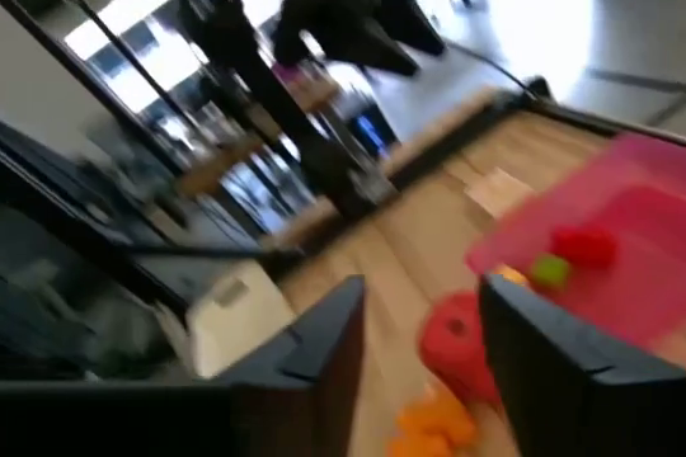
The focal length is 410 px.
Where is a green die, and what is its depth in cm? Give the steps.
Pixel: (551, 267)
Opposite edges: (531, 266), (567, 278)
Apparent span = √((567 - 531)² + (278 - 266)²) = 38 px
True span ≈ 4.0 cm
Distance = focal length × true span / apparent span = 410 × 4.0 / 38 = 43.2 cm
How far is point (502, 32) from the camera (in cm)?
369.5
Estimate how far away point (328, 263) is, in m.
0.74
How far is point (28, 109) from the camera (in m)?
3.16
